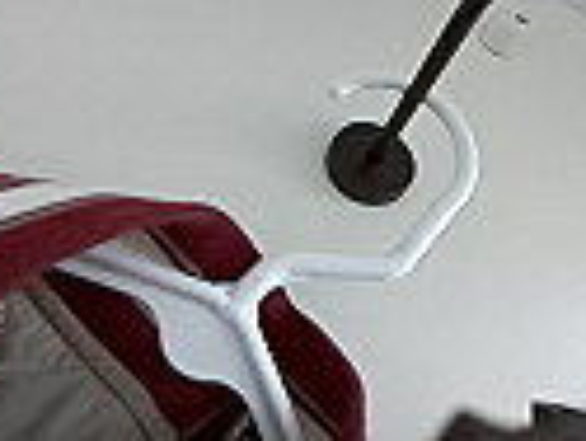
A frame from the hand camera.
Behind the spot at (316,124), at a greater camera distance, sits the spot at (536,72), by 6.7 cm.
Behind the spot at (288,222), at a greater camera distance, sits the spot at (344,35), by 6.4 cm.
